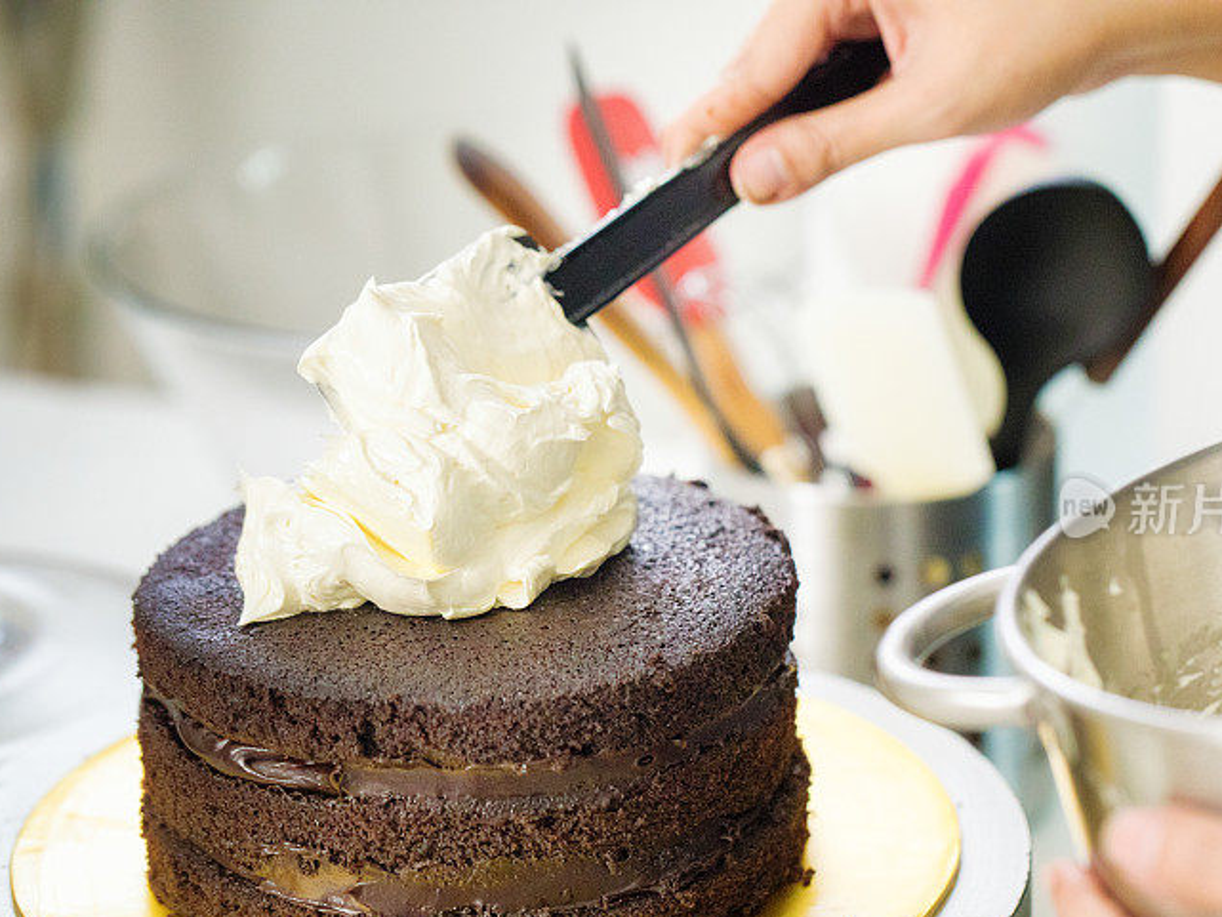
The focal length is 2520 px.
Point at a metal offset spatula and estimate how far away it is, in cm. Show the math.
Pixel: (694, 193)
Edges: (561, 300), (881, 44)
Size in pixels = √((881 - 561)² + (300 - 44)²) = 410 px
Real size ≈ 10.4 cm
Depth = focal length × real size / size in pixels = 2520 × 10.4 / 410 = 63.9 cm
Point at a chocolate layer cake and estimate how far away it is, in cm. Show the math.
Pixel: (479, 757)
Edges: (147, 792), (794, 729)
Size in pixels = √((794 - 147)² + (792 - 729)²) = 650 px
Real size ≈ 15.3 cm
Depth = focal length × real size / size in pixels = 2520 × 15.3 / 650 = 59.3 cm
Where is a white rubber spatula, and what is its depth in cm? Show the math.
Pixel: (895, 391)
Edges: (837, 290), (954, 496)
Size in pixels = √((954 - 837)² + (496 - 290)²) = 237 px
Real size ≈ 7.4 cm
Depth = focal length × real size / size in pixels = 2520 × 7.4 / 237 = 78.7 cm
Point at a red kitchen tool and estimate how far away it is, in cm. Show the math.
Pixel: (643, 166)
Edges: (597, 92), (712, 317)
Size in pixels = √((712 - 597)² + (317 - 92)²) = 253 px
Real size ≈ 8.4 cm
Depth = focal length × real size / size in pixels = 2520 × 8.4 / 253 = 83.7 cm
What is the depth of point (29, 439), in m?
1.05
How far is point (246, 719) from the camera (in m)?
0.59
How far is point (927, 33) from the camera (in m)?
0.68
